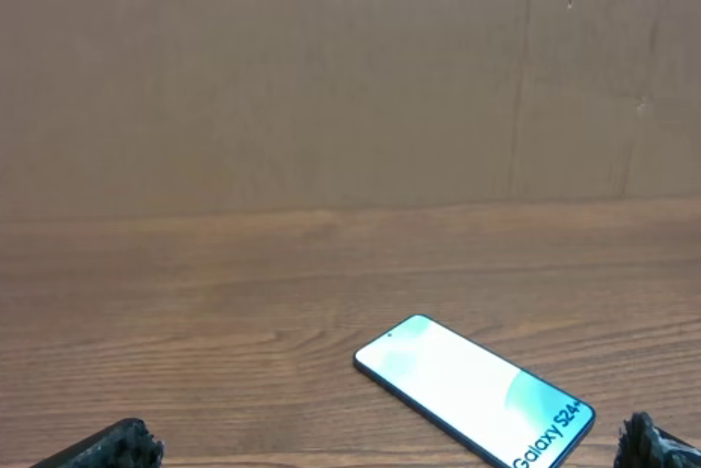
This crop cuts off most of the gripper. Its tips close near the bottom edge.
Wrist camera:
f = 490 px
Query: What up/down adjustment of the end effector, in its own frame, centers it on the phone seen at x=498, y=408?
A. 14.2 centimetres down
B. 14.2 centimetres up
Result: A
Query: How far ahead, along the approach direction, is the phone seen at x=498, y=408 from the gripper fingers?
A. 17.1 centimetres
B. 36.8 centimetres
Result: A
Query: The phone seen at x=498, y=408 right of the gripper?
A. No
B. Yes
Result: B
